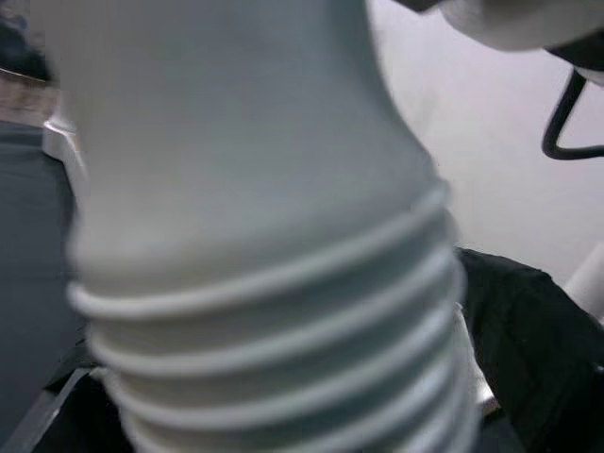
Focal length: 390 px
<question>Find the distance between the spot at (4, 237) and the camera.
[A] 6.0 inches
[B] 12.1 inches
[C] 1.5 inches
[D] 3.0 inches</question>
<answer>[B] 12.1 inches</answer>
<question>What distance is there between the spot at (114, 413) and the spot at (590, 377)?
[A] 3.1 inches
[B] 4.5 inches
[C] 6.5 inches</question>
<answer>[A] 3.1 inches</answer>
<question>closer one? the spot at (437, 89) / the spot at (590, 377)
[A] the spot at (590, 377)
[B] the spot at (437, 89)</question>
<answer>[A] the spot at (590, 377)</answer>
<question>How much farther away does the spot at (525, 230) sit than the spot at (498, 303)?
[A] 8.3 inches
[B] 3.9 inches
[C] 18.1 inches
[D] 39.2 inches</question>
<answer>[C] 18.1 inches</answer>
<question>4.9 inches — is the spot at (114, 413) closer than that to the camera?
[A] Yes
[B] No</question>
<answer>[A] Yes</answer>
